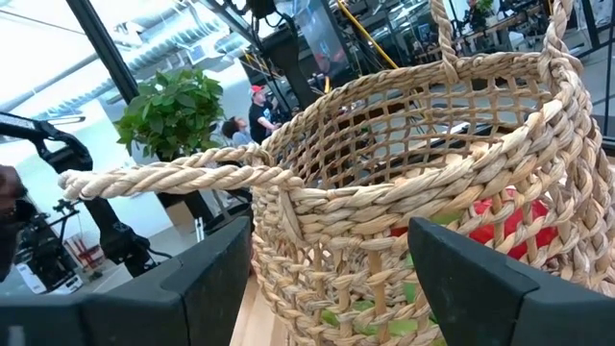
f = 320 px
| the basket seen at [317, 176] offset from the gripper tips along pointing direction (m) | 0.28 |
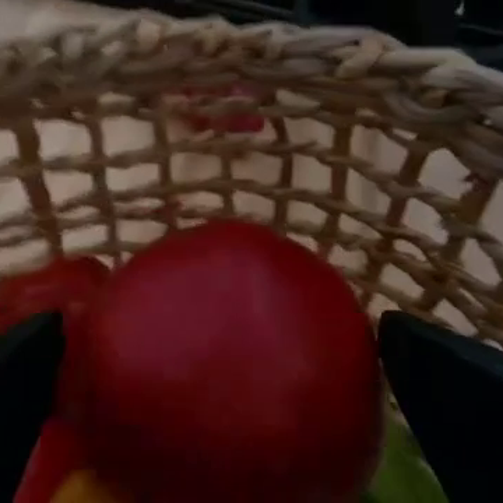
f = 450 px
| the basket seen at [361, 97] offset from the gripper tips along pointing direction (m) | 0.05 |
